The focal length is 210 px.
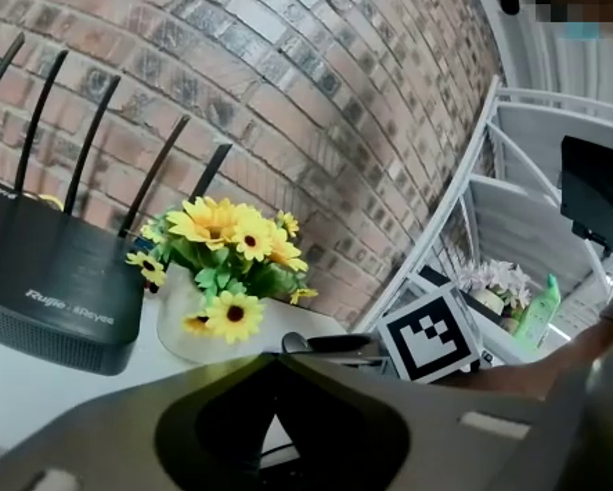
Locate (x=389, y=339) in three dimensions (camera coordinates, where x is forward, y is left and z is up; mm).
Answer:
(160, -69, -76)

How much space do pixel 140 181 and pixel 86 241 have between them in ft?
0.482

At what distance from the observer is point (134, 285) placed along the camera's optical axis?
16.0 cm

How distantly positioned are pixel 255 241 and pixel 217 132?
0.797ft

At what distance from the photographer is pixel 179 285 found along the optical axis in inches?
7.07

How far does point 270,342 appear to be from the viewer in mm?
316

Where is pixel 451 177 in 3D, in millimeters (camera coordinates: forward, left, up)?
(721, -560, 256)

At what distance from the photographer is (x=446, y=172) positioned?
68.6 centimetres

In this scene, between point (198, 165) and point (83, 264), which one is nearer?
point (83, 264)

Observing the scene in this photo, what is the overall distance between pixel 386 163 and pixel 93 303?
1.987 feet

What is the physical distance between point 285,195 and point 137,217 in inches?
10.75

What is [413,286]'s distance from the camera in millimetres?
664

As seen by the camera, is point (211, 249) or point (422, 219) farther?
point (422, 219)

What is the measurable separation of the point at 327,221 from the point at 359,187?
11.6 centimetres

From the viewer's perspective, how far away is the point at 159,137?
25.1 centimetres

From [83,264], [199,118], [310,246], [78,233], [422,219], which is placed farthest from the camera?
[422,219]

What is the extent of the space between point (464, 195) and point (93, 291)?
1.051m

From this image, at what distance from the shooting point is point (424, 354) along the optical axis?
146 mm

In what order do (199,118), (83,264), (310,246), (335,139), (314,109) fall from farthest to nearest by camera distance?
(310,246) > (335,139) > (314,109) > (199,118) > (83,264)

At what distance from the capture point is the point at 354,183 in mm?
483

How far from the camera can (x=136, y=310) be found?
0.139m

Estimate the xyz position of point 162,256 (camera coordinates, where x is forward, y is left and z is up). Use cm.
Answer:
(15.1, 12.1, -0.9)

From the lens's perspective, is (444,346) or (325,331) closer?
(444,346)
